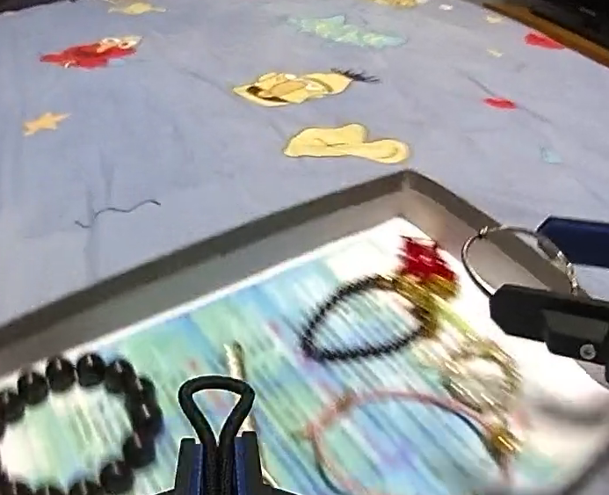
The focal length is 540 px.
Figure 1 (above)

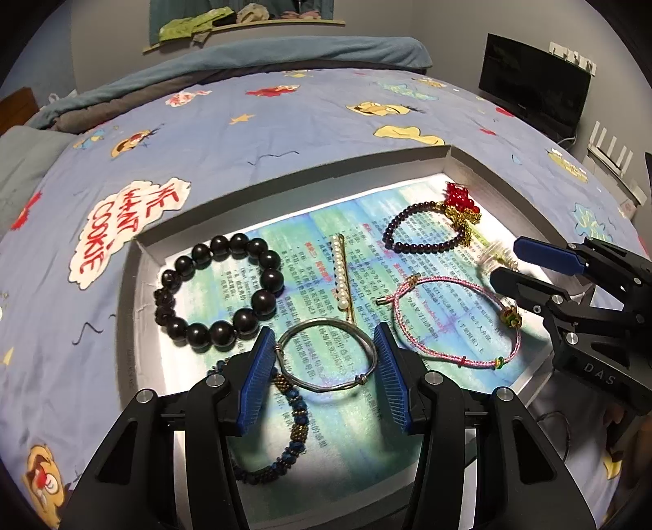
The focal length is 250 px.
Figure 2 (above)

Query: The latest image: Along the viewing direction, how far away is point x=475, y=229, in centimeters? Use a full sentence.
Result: Point x=475, y=229 has a depth from the camera of 18.1 cm.
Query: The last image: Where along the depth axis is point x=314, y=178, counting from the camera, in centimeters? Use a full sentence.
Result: In camera coordinates, point x=314, y=178 has a depth of 17.9 cm.
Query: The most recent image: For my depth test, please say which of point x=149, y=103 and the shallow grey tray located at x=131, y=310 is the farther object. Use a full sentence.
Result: Of point x=149, y=103 and the shallow grey tray located at x=131, y=310, the one farther from the camera is point x=149, y=103.
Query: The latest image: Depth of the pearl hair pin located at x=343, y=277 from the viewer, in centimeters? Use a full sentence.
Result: The z-distance from the camera to the pearl hair pin located at x=343, y=277 is 15.3 cm.
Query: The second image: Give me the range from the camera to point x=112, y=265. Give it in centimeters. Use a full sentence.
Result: The depth at point x=112, y=265 is 15.6 cm.
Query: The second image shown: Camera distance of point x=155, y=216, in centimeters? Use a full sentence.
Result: The z-distance from the camera to point x=155, y=216 is 19.2 cm.
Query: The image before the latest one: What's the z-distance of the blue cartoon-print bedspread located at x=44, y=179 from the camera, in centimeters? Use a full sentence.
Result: The camera is separated from the blue cartoon-print bedspread located at x=44, y=179 by 37.1 cm.
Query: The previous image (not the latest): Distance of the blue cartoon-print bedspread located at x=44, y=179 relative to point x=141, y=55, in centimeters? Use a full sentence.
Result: The Euclidean distance from point x=141, y=55 to the blue cartoon-print bedspread located at x=44, y=179 measures 29.3 cm.
